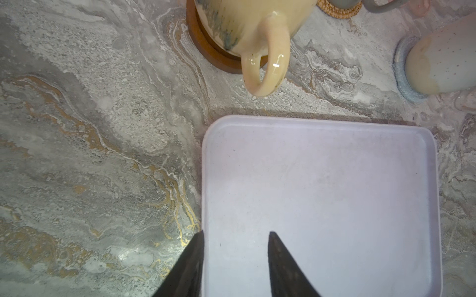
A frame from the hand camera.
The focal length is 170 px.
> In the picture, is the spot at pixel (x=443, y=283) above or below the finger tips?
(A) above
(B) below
(B) below
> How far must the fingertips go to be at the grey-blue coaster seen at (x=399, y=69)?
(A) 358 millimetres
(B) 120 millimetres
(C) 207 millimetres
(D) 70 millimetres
(A) 358 millimetres
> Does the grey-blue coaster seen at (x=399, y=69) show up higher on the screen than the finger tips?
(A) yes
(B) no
(A) yes
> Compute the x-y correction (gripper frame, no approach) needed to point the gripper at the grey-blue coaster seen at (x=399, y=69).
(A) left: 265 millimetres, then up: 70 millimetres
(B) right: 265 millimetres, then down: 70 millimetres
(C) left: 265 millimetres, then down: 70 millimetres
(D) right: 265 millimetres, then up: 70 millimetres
(D) right: 265 millimetres, then up: 70 millimetres
